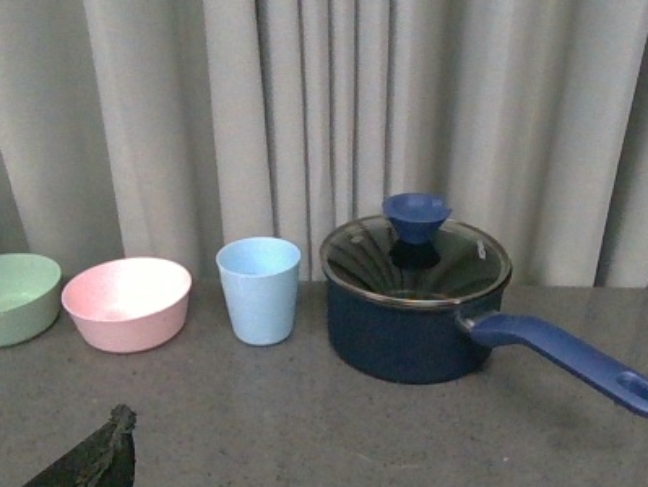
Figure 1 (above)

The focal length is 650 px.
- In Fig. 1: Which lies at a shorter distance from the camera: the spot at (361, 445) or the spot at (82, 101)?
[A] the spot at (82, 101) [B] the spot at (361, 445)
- [B]
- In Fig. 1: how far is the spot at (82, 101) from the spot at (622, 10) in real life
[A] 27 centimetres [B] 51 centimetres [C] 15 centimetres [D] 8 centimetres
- [B]
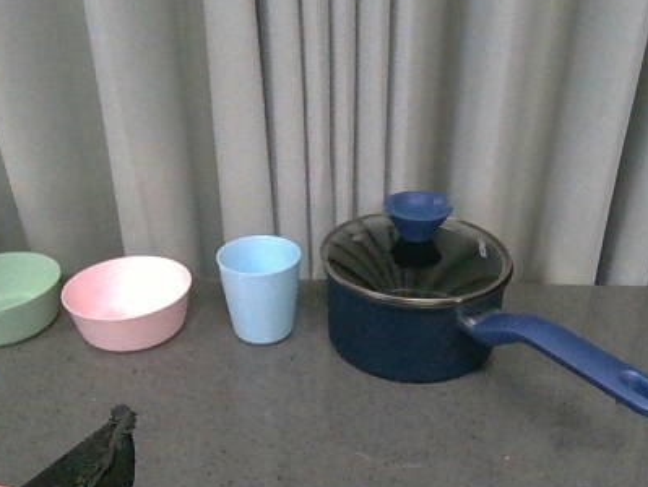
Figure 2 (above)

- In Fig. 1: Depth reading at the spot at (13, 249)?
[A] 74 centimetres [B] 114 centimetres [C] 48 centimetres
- [A]
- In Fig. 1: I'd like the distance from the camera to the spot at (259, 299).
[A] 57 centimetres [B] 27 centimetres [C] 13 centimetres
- [A]
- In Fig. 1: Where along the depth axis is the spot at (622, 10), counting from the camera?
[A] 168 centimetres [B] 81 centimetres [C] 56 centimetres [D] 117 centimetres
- [C]
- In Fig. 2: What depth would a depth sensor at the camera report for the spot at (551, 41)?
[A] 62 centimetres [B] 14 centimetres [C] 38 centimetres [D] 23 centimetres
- [A]
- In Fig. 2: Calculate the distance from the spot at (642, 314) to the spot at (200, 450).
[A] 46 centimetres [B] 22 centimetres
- [A]
